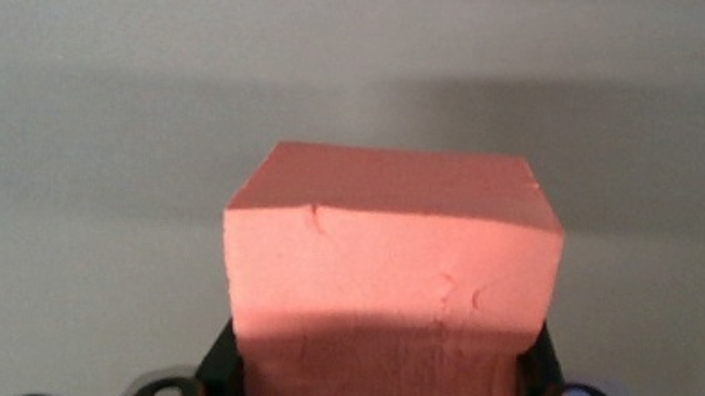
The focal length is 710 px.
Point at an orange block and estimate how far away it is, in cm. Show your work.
Pixel: (389, 273)
Edges: (237, 328), (535, 336)
Apparent size = sqrt((535 - 237)^2 + (336 - 328)^2) = 298 px
Real size ≈ 5.5 cm
Distance = focal length * real size / apparent size = 710 * 5.5 / 298 = 13.1 cm
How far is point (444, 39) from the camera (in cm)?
26.8
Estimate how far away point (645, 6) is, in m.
0.264
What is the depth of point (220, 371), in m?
0.125
